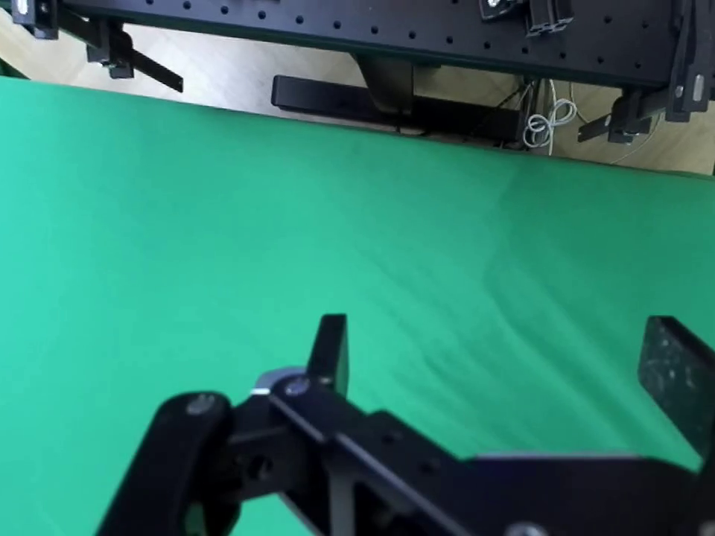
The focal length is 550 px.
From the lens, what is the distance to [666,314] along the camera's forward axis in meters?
0.583

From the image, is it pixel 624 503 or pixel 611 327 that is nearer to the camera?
pixel 624 503

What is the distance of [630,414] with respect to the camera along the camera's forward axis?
0.603 m

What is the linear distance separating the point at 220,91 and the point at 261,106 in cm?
10.7

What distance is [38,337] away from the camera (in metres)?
0.655

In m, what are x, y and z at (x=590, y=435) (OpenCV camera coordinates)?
(0.268, 0.193, 0.611)

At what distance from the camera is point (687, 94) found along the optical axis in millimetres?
410

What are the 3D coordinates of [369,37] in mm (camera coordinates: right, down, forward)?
(11, -195, 463)

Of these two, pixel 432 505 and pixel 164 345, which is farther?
pixel 164 345

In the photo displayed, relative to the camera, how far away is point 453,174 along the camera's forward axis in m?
0.584

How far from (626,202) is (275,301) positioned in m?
0.401

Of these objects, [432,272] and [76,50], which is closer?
[432,272]

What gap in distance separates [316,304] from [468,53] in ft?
1.013

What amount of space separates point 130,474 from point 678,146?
155.8 centimetres

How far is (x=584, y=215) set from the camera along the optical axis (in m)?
0.577

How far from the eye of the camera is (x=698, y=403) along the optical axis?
0.124m

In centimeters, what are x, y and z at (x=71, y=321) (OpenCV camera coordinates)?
(-32.5, 6.1, 64.8)

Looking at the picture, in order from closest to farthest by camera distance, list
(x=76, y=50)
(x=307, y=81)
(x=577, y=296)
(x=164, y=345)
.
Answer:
(x=577, y=296), (x=164, y=345), (x=307, y=81), (x=76, y=50)

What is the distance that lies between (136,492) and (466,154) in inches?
21.22

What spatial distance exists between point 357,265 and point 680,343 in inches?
19.02

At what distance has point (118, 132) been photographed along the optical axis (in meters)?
0.611

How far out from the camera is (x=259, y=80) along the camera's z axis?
1.370 meters

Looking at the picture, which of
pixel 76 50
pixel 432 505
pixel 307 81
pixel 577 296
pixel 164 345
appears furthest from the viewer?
pixel 76 50
